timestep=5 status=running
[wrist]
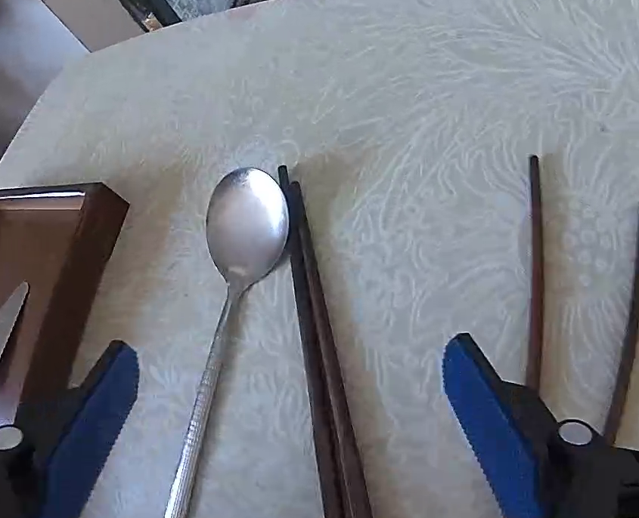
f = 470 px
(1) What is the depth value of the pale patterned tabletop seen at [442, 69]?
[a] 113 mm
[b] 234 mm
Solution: b
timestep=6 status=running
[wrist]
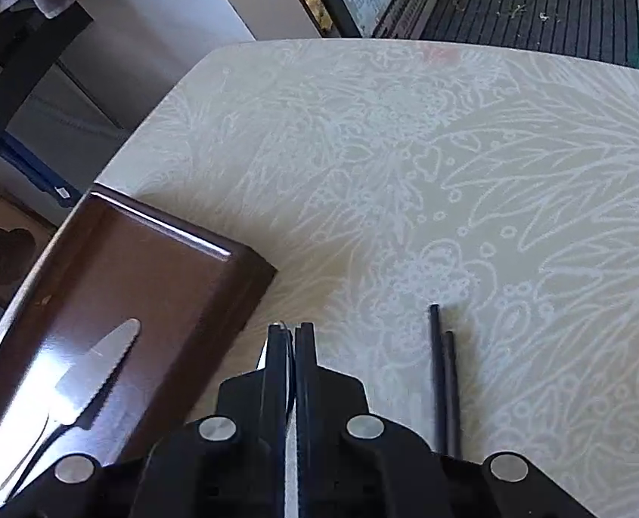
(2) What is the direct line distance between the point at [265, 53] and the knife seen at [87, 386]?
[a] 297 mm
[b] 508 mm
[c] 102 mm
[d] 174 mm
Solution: a
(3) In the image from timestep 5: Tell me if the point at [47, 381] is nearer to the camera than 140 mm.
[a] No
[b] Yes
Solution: a
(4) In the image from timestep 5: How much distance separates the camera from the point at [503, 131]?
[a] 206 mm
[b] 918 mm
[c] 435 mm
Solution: a
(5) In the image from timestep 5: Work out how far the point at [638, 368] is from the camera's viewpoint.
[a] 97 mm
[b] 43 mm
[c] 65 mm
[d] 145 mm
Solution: d
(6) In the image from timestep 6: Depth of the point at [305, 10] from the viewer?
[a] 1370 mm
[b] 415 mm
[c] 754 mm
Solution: c
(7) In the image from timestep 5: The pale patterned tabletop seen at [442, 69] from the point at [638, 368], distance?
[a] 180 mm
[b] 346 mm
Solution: a
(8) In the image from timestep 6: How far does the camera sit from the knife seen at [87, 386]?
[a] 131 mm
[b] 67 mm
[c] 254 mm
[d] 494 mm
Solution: c
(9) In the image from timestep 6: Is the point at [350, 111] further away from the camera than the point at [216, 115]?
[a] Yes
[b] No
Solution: b
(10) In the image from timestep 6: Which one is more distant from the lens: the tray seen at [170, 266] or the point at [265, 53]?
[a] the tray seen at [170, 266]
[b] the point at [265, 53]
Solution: b
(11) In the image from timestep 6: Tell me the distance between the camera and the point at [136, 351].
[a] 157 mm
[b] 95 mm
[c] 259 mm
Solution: c
